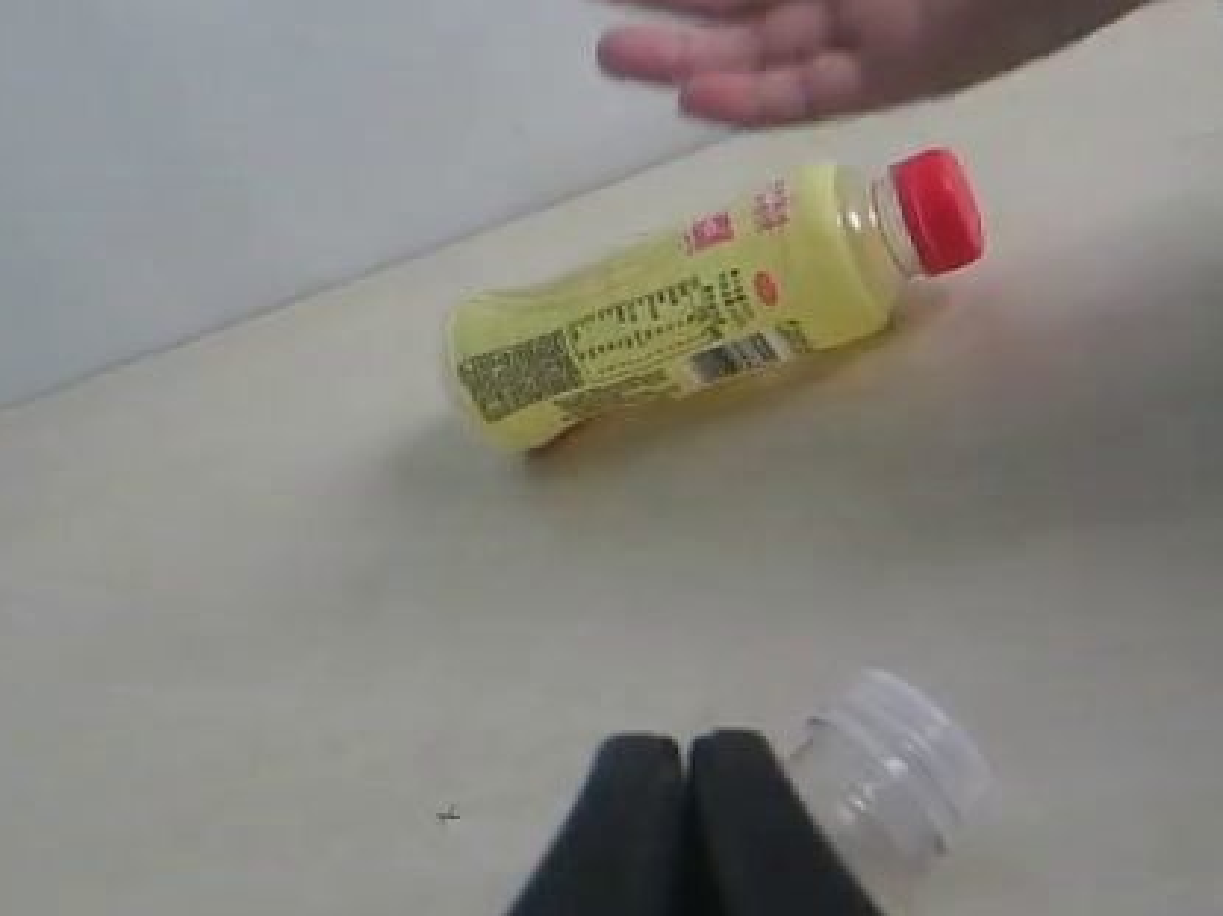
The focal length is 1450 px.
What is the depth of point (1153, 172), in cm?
51.3
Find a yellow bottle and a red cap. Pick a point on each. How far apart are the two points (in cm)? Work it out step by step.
Yellow bottle: pixel (785, 275), depth ≈ 49.5 cm
Red cap: pixel (929, 184), depth ≈ 49.3 cm
Gap across the image ≈ 5.7 cm
Depth gap = 49.5 - 49.3 = 0.2 cm
Total distance = √(gap across the image² + depth gap²) = √(5.7² + 0.2²) = 5.7 cm
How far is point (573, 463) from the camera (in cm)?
56.2
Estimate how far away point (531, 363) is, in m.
0.535
